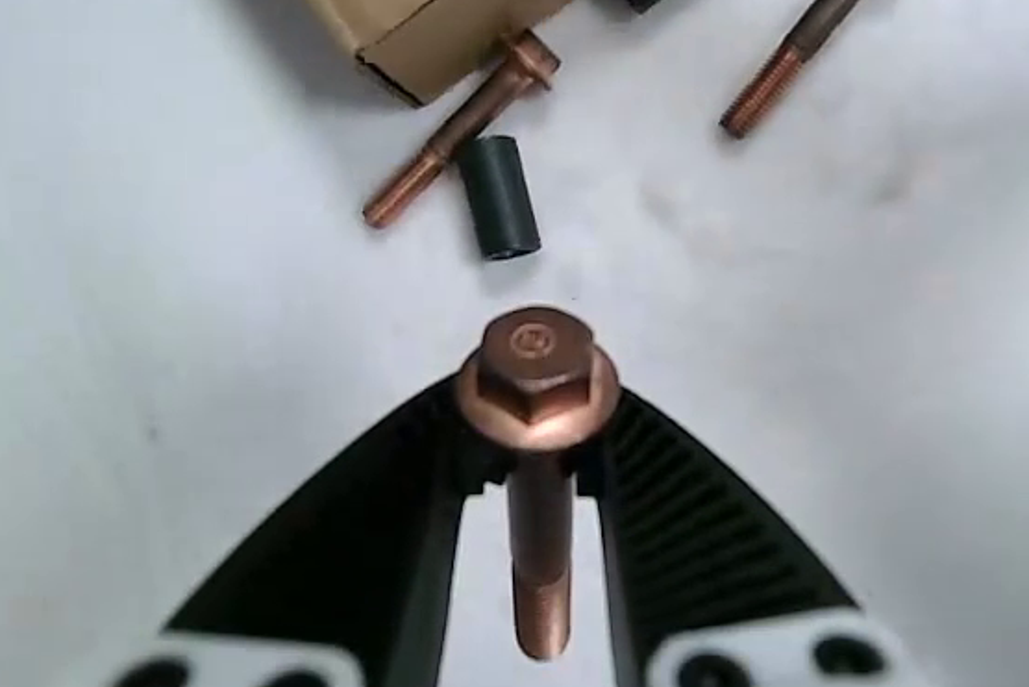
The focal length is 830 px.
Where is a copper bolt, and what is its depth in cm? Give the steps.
Location: (528, 65)
Edge pixels: (370, 223), (546, 46)
Apparent span = sqrt((546 - 370)**2 + (223 - 46)**2) = 250 px
True span ~ 7.4 cm
Distance = focal length * true span / apparent span = 830 * 7.4 / 250 = 24.6 cm
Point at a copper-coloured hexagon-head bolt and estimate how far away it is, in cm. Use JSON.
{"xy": [537, 389], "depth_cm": 11.5}
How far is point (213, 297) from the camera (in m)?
0.264
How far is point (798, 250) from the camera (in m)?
0.237
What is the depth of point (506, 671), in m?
0.238
